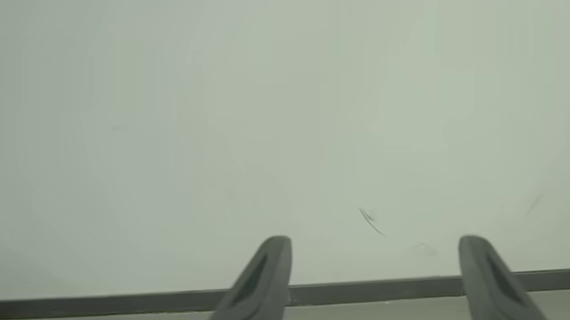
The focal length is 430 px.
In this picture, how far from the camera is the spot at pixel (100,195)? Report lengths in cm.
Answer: 67.6 centimetres.
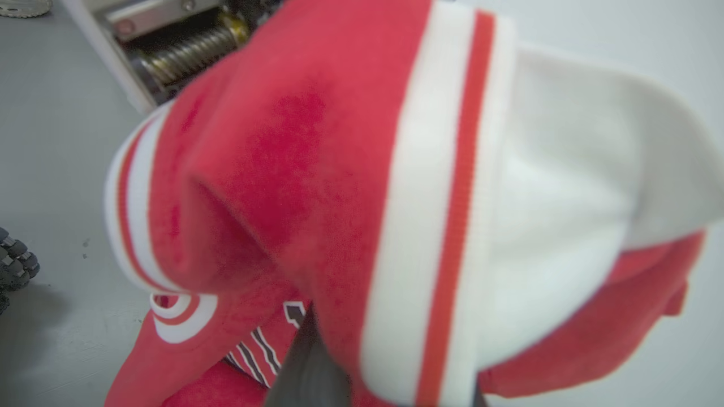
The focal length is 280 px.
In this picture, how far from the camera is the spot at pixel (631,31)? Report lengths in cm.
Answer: 34.3 centimetres.
